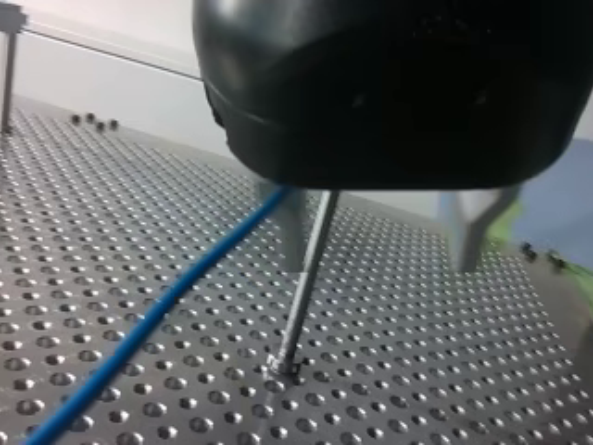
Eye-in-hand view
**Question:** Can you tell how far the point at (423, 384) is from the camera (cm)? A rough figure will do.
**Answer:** About 29 centimeters.

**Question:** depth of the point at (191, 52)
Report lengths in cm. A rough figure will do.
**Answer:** Around 135 centimeters.

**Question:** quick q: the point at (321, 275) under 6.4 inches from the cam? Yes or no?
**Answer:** No.

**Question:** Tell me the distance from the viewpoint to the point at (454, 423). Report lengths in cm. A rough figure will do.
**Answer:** Close to 27 centimeters.

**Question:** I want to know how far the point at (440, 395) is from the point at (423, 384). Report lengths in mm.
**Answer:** Approximately 10 millimeters.

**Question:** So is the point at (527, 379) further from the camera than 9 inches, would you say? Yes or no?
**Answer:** Yes.

